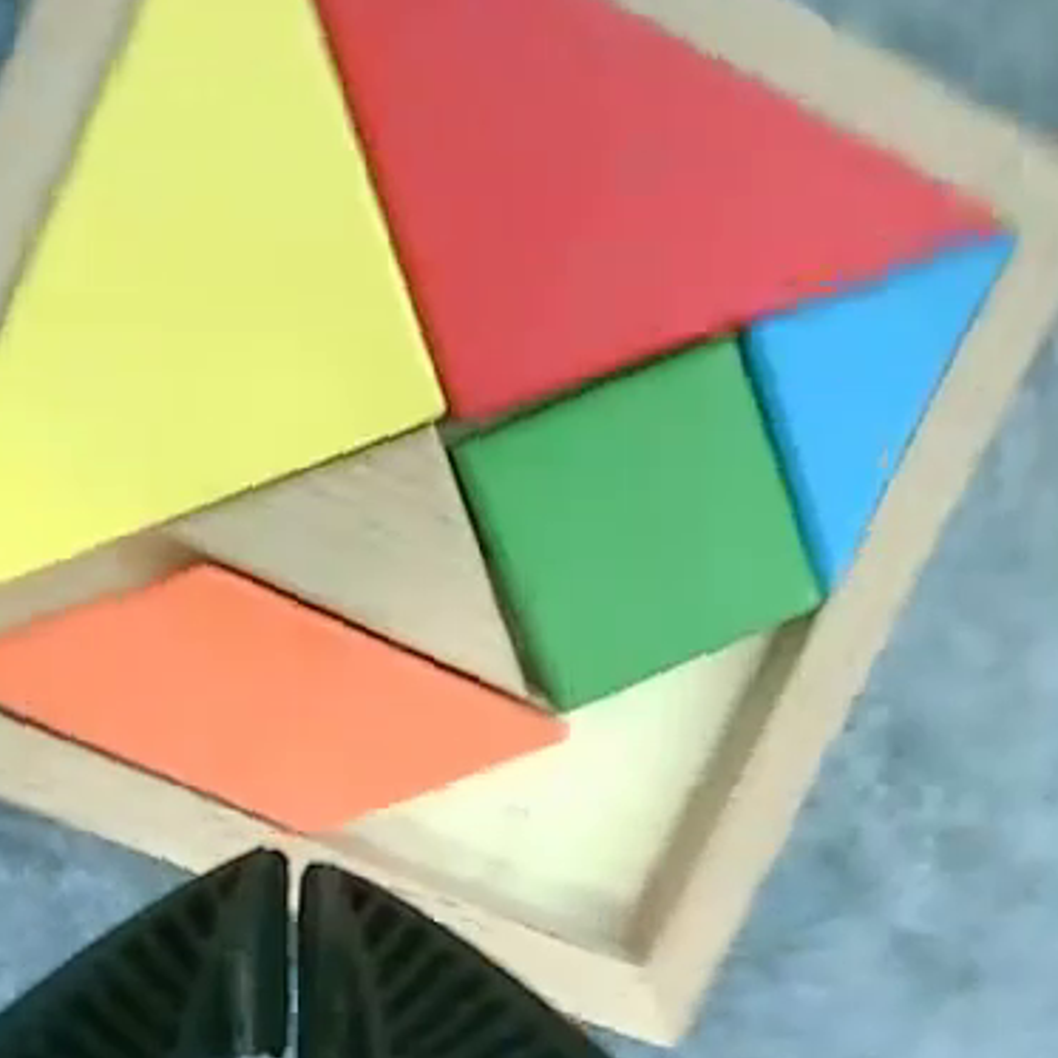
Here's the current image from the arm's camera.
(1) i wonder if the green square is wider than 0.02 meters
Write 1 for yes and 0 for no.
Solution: 1
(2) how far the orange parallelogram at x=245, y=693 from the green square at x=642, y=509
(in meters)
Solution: 0.052 meters.
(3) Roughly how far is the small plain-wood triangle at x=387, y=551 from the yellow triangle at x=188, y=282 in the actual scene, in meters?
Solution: 0.038 meters.
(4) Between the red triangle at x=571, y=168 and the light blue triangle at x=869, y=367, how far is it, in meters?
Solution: 0.042 meters.
